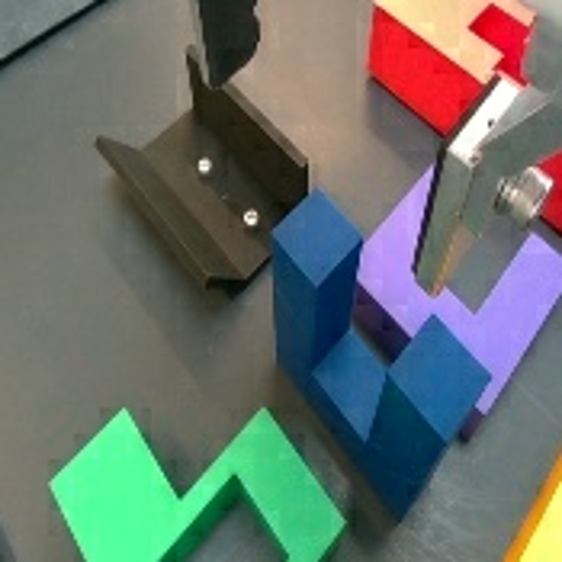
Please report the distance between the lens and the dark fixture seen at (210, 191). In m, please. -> The depth is 0.357 meters.
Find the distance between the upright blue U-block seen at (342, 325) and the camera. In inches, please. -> The camera is 10.5 inches from the upright blue U-block seen at (342, 325).
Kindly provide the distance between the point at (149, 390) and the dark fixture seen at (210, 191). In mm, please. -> They're about 114 millimeters apart.
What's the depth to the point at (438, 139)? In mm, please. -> About 382 millimeters from the camera.
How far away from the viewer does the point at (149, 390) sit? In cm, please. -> Close to 30.5 centimeters.
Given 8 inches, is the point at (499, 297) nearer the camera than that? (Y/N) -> N.
